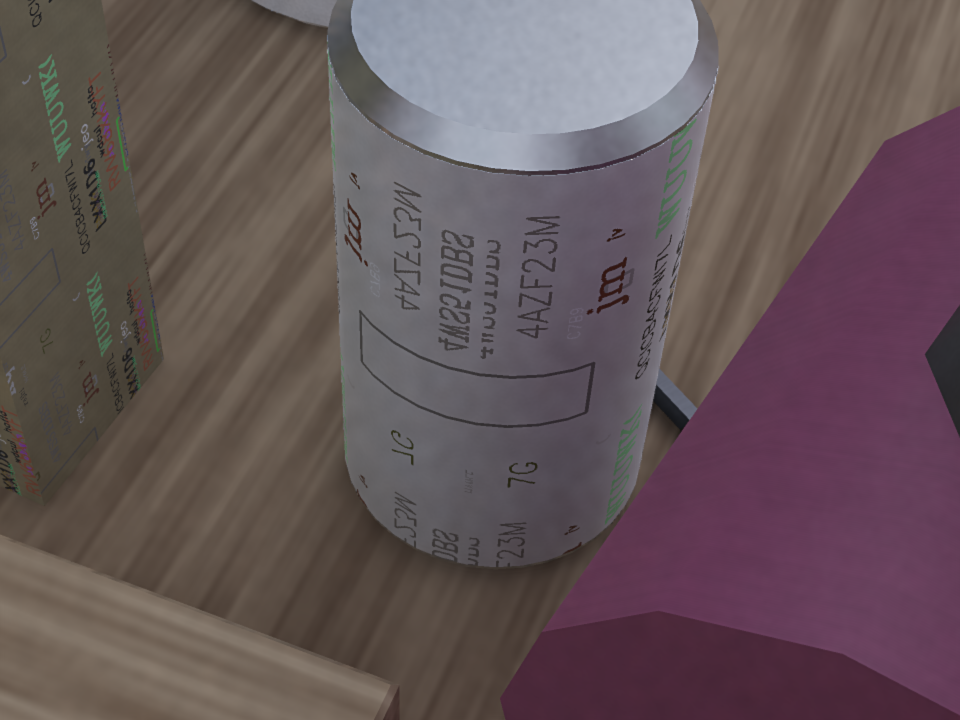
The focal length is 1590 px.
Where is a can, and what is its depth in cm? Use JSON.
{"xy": [508, 257], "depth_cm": 26.2}
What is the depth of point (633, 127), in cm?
25.0
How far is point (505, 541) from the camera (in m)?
0.326
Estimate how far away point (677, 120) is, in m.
0.255
